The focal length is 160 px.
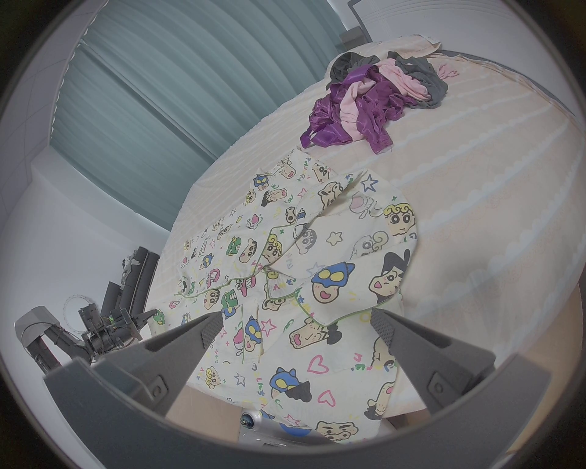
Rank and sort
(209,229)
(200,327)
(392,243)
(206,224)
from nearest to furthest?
(200,327)
(392,243)
(209,229)
(206,224)

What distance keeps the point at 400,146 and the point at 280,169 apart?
0.262 meters

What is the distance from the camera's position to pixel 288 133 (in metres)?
0.514

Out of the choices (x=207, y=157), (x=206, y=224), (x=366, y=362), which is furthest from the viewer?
(x=207, y=157)

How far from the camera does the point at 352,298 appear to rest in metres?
0.145

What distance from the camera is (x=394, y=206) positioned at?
160 millimetres

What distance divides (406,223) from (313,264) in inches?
4.91

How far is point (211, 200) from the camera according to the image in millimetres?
653

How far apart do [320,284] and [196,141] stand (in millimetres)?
1766

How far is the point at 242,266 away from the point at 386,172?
0.964 ft

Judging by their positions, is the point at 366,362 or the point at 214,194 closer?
the point at 366,362

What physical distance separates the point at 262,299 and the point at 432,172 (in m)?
0.302

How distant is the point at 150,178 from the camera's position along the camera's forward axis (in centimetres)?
143.5

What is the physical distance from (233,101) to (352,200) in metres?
1.515

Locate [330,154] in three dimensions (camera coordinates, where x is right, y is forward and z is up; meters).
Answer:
(0.081, 0.307, 0.170)

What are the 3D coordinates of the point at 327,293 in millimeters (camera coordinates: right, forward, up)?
(37, 159, -62)

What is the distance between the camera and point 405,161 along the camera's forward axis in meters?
0.195

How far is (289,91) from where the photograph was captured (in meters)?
1.063

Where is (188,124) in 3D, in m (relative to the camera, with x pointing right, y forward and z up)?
(-0.973, 1.131, 1.032)

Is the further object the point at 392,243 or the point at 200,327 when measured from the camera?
the point at 392,243

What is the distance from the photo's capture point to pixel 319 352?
5.56 inches

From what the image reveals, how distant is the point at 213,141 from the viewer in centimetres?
131.8

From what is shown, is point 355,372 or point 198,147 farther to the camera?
point 198,147
